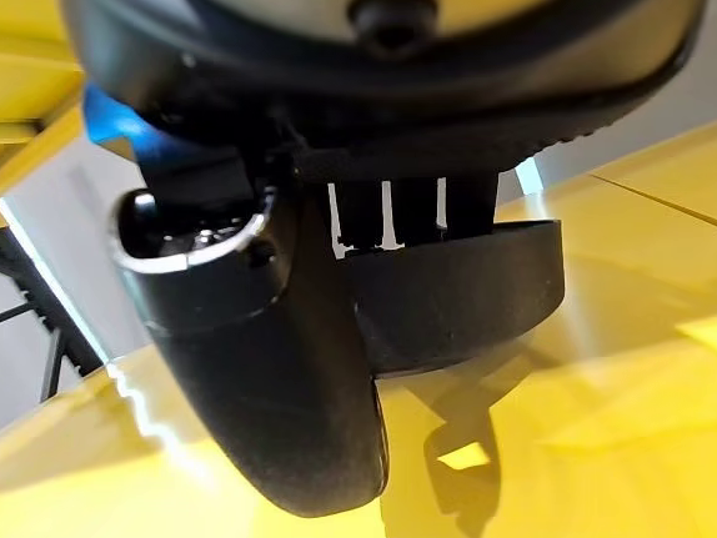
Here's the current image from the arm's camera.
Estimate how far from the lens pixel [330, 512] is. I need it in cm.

Around 7.6 centimeters.

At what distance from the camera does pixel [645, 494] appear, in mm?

It's roughly 91 millimeters from the lens.

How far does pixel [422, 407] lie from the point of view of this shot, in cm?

Approximately 15.5 centimeters.

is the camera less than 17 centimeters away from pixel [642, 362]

yes

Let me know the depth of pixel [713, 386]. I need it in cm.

Somewhere near 10.8 centimeters.

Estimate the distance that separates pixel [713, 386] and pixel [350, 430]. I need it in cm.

The distance is about 11.5 centimeters.

